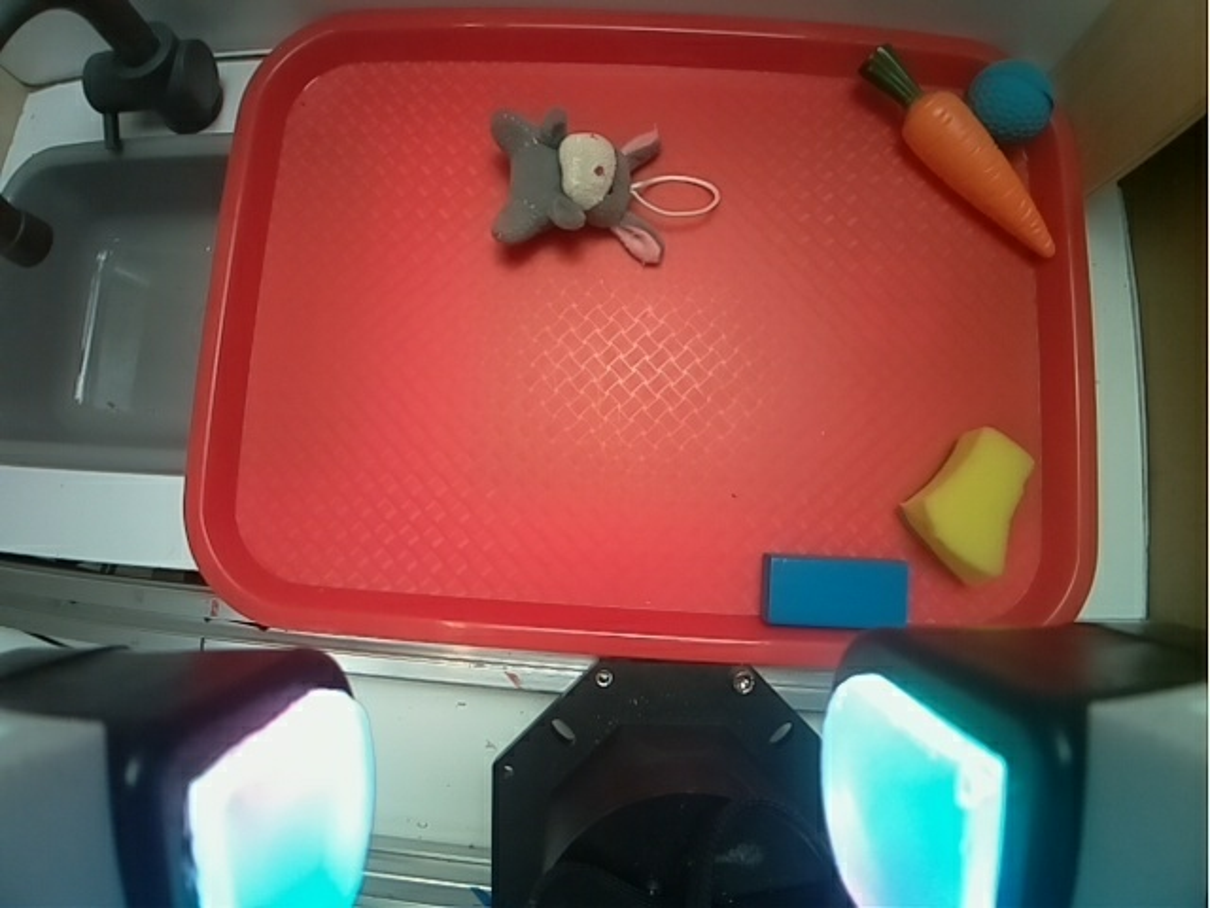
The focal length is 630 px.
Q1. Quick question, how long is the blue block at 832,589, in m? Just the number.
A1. 0.068

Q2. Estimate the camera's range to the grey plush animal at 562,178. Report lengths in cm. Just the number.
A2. 28.9

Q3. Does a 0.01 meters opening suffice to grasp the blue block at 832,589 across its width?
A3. Nope

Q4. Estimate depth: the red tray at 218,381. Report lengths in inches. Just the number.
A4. 12.2

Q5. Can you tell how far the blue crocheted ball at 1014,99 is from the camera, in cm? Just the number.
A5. 28.1

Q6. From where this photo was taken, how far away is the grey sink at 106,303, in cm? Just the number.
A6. 34.6

